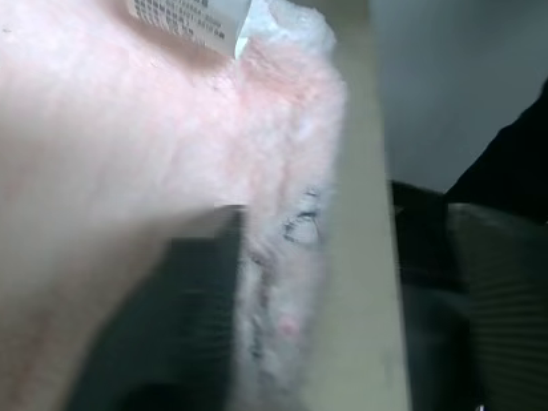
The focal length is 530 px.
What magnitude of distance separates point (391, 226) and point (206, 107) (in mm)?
63

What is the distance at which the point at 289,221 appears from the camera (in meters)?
0.12

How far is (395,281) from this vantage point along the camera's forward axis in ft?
0.48

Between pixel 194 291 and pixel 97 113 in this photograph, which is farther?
pixel 97 113

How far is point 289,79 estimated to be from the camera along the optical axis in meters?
0.15

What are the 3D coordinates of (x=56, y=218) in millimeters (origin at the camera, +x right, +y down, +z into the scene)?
(-44, 3, 109)

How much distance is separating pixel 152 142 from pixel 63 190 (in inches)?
0.91

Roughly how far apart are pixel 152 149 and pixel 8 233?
3.5 cm

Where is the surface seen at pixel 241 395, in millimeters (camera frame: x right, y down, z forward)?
(-6, 36, 103)

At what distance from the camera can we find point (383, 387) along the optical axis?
0.425ft

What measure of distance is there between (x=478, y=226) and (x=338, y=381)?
0.171 feet

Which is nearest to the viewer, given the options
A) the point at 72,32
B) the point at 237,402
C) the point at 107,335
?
the point at 107,335

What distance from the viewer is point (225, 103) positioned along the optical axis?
13.6 cm

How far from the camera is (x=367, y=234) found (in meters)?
0.15

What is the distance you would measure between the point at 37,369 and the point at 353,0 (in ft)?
0.66

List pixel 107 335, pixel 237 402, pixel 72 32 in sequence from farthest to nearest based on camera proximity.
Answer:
pixel 72 32
pixel 237 402
pixel 107 335

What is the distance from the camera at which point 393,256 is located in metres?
0.15

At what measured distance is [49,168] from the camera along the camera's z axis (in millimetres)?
114

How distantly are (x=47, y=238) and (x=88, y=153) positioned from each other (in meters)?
0.02

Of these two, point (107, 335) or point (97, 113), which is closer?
point (107, 335)

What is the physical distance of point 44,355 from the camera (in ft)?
0.31

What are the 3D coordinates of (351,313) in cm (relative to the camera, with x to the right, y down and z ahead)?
(2.0, 2.7, 13.4)

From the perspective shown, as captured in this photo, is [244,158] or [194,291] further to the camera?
[244,158]
